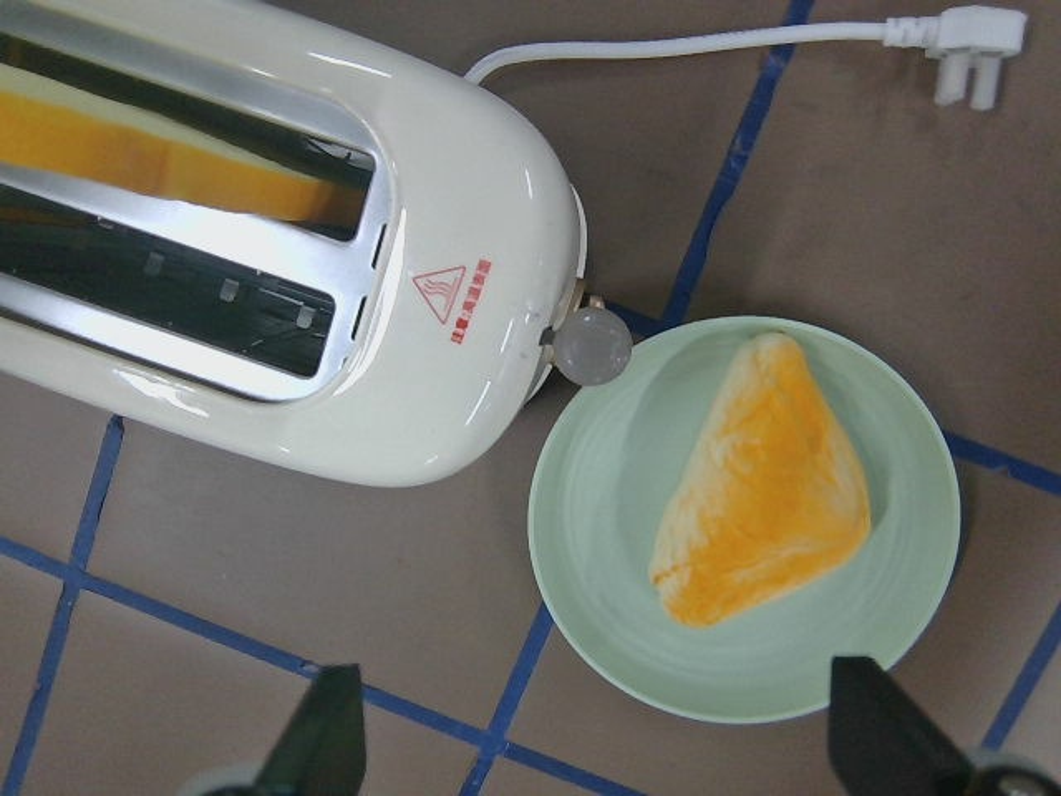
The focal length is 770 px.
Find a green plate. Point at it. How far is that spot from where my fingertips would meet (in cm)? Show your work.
Where the fingertips would meet: pixel (590, 675), depth ≈ 16.0 cm
Green plate: pixel (617, 451), depth ≈ 37.7 cm
Ahead = object depth - fingertip depth = 37.7 - 16.0 = 21.7 cm
Right of the fingertips ≈ 2.9 cm
Down from the fingertips ≈ -3.1 cm
Straight-line distance = √(ahead² + right² + down²) = √(21.7² + 2.9² + (-3.1)²) = 22.1 cm
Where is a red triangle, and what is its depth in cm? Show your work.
Location: (440, 286)
Edge pixels: (438, 270), (449, 317)
Span in pixels = √((449 - 438)² + (317 - 270)²) = 48 px
Physical span ≈ 1.4 cm
Depth = focal length · physical span / span in pixels = 770 · 1.4 / 48 = 22.5 cm
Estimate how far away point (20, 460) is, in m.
0.410
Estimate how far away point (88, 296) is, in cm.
23.9
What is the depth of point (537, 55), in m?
0.353
